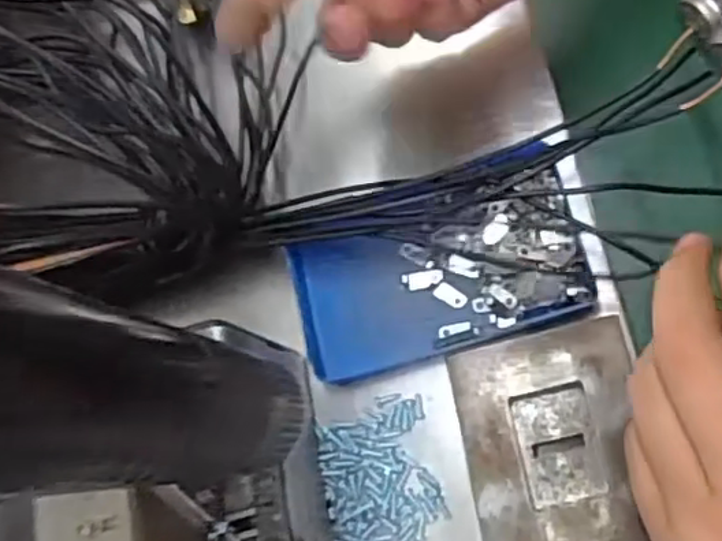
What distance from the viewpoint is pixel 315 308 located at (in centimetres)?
31.7

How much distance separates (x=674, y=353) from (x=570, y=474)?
8.1cm

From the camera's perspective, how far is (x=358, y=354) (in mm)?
309

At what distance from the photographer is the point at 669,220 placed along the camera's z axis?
12.39 inches

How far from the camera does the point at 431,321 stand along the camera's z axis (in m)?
0.306

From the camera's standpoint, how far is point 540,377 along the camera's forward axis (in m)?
0.268

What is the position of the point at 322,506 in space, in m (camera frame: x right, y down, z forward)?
(-0.012, 0.087, 0.301)

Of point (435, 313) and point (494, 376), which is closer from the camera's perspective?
point (494, 376)

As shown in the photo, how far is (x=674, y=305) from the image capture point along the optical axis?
208 millimetres

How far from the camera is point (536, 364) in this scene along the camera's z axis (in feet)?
0.886

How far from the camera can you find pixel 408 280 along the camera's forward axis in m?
0.312

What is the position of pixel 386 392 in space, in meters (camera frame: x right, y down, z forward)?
(0.013, 0.047, 0.308)

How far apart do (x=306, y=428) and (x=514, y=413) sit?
0.084m

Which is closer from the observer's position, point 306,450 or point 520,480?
point 520,480

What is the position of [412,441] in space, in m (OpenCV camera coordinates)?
(0.022, 0.065, 0.300)

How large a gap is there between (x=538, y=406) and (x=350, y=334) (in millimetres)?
80

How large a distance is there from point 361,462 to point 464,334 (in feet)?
0.204

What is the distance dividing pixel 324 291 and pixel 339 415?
0.161 ft

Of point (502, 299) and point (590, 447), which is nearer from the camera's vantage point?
point (590, 447)

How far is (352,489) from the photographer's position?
30.0cm

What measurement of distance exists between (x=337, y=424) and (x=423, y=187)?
3.86 inches
